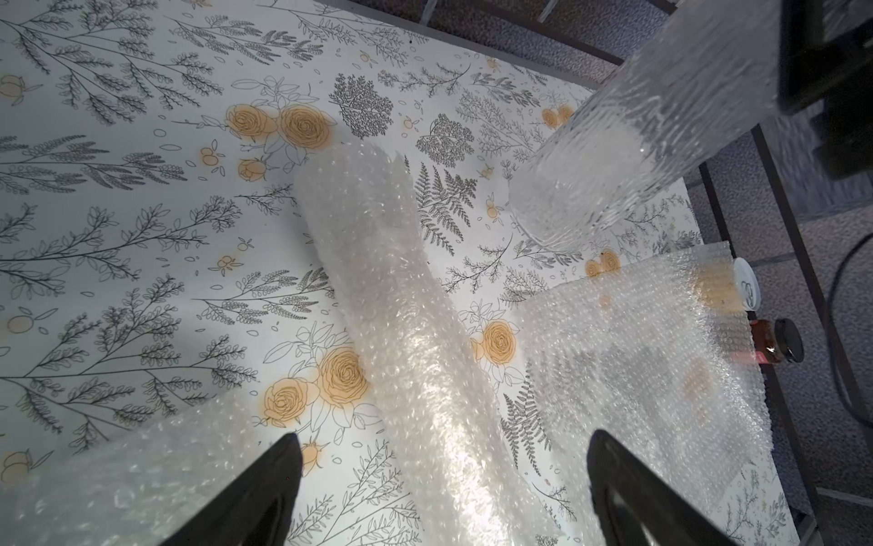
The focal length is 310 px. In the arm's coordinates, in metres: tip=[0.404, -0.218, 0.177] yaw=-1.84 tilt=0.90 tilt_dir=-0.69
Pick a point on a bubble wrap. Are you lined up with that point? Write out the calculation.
Bubble wrap: at (477, 505)
Spot straight below the gripper: (342, 409)
Error right in the picture: about 0.074 m
Error up in the picture: about -0.049 m
Picture right, in the arm's axes = (cos(yaw), sin(yaw)) = (cos(-1.84), sin(-1.84)) = (-0.266, -0.964)
Picture up, in the arm's axes = (-sin(yaw), cos(yaw)) = (0.964, -0.266)
Move = error right * picture right + error up * picture up = 0.074 * (-0.266, -0.964) + (-0.049) * (0.964, -0.266) = (-0.067, -0.058) m
Goal = tip + move = (0.404, -0.218) + (-0.067, -0.058) = (0.337, -0.276) m
Distance to move = sqrt((-0.067)^2 + (-0.058)^2) = 0.089 m
Lined up (within 0.02 m)? 0.089 >= 0.02, so no
